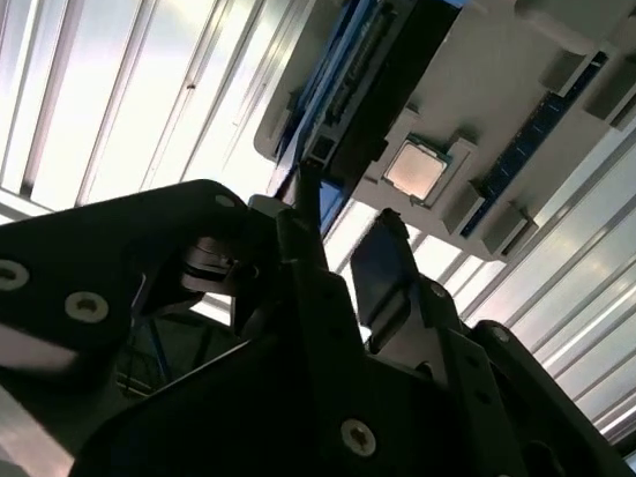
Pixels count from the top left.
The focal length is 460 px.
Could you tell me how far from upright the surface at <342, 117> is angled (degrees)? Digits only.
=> 84
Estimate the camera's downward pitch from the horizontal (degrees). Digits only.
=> 59
